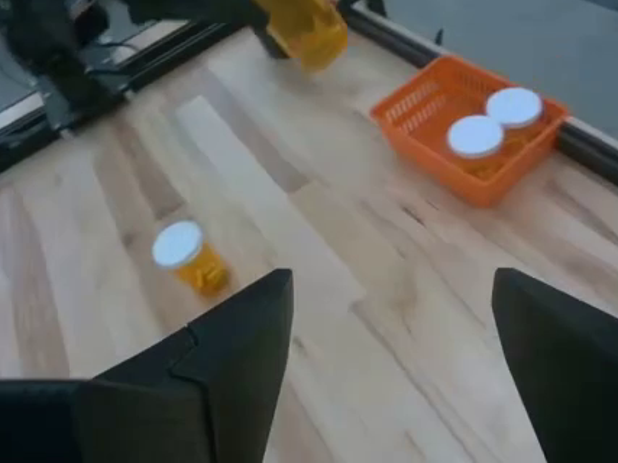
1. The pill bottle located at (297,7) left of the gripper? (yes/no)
yes
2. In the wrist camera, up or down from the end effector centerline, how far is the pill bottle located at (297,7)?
Around 68 mm up, I think.
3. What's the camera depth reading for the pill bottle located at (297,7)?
Close to 277 mm.
